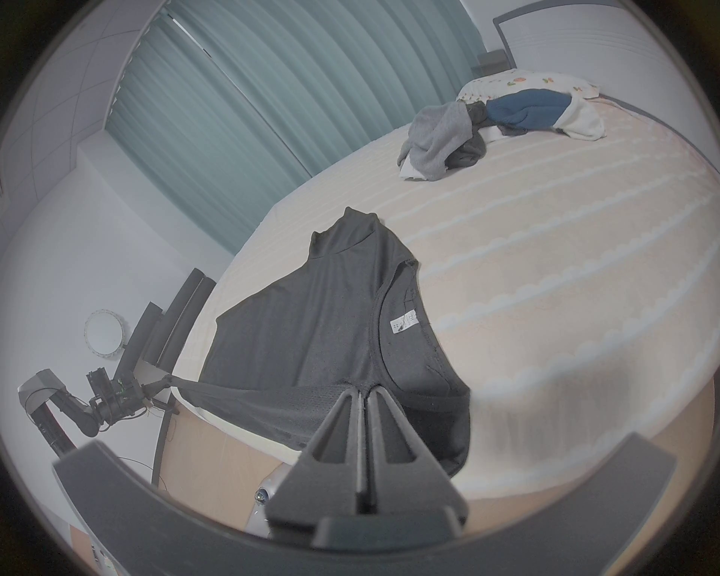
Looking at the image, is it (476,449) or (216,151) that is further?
(216,151)

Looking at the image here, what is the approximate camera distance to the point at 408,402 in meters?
0.142

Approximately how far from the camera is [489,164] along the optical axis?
30.2 cm

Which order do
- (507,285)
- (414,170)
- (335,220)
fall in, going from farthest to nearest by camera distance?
(335,220)
(414,170)
(507,285)

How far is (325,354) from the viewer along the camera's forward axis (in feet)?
0.820

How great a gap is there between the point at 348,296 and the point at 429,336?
0.455 feet

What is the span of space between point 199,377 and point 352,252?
0.544 m

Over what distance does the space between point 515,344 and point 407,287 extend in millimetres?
138

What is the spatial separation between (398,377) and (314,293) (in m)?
0.216

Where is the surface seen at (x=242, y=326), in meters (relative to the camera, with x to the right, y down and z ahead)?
(-0.285, 0.093, 0.429)

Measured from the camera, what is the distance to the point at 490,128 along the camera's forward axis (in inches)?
13.32

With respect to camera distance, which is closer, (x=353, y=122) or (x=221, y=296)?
(x=221, y=296)

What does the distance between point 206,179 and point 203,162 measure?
7.22 inches

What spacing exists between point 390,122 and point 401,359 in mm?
1599

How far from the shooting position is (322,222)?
54.1 centimetres

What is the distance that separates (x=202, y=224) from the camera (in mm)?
1988

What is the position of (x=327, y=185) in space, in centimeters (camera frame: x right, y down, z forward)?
(-14.4, -47.1, 82.4)

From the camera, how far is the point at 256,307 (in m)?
0.441

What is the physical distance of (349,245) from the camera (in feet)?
1.213

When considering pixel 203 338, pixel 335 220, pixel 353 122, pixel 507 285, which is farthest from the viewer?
pixel 353 122

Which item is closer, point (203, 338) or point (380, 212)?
point (380, 212)

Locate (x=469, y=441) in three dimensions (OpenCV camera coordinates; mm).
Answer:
(88, 122, 117)

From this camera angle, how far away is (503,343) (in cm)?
14.6
